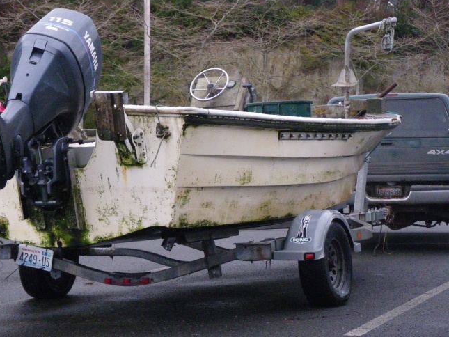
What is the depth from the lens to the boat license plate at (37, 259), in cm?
917.0
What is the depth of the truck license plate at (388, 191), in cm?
1435.0
